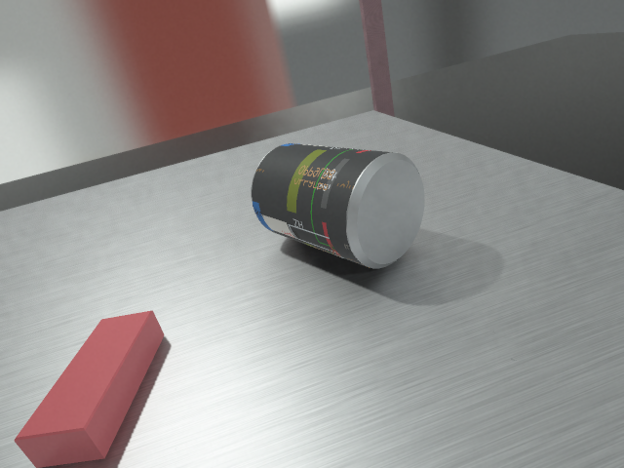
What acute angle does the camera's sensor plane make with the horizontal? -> 64 degrees
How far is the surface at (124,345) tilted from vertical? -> 89 degrees
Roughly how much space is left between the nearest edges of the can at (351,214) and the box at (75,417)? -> 0.10 meters
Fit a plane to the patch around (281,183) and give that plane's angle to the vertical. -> 37 degrees
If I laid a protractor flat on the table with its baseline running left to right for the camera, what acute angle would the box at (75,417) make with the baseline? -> 90 degrees
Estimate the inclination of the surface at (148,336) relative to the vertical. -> 0 degrees
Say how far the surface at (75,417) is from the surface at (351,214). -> 0.17 meters
